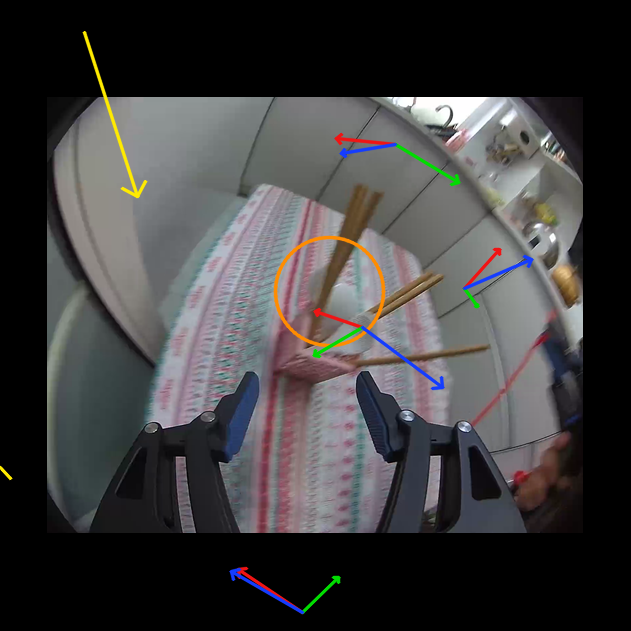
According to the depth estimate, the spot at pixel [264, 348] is 28.6 centimeters from the camera.
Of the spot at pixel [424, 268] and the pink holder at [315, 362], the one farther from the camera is the spot at pixel [424, 268].
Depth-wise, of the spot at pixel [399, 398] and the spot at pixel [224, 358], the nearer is the spot at pixel [224, 358].
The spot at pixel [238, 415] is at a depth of 7.9 centimeters.
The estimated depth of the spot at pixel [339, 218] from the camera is 54.7 centimeters.
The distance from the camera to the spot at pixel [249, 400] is 9.6 centimeters.
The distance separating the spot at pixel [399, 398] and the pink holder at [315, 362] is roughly 24.5 centimeters.
